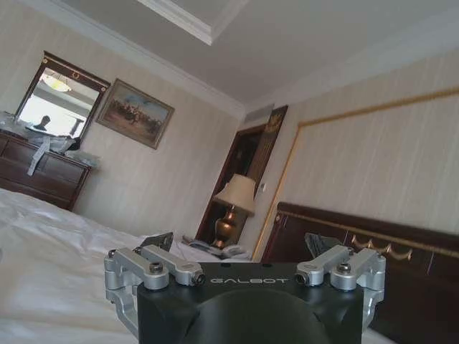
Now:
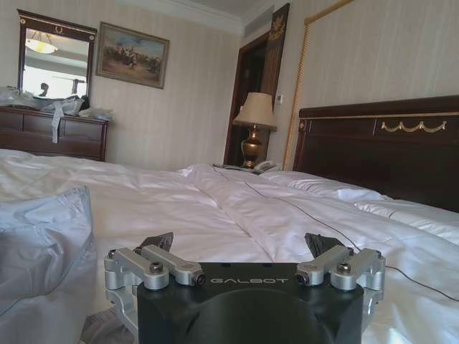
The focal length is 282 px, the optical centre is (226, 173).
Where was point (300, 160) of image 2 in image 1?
[270, 254]
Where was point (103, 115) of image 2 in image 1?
[88, 160]
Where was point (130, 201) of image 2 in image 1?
[63, 267]
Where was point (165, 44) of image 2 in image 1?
[169, 110]
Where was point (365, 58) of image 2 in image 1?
[345, 170]
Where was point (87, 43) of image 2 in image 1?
[97, 92]
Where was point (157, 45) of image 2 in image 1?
[162, 110]
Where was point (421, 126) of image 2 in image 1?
[388, 249]
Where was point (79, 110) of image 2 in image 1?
[66, 149]
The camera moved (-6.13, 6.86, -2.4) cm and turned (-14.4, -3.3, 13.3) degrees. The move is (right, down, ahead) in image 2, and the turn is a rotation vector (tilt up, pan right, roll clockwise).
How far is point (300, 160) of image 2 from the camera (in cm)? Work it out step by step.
In image 1: (270, 254)
Lens distortion: small
Corrected for the turn = (270, 254) rotated by (14.4, 3.3, -13.3) degrees = (294, 168)
Parallax in y = 168 − 160 = 8 px, too small to triangulate
Depth ≈ 232.3 cm
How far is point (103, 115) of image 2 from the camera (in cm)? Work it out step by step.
In image 1: (88, 160)
Lens distortion: small
Corrected for the turn = (88, 160) rotated by (14.4, 3.3, -13.3) degrees = (96, 120)
Parallax in x = 96 − 103 = -7 px, too small to triangulate
Depth ≈ 302.3 cm
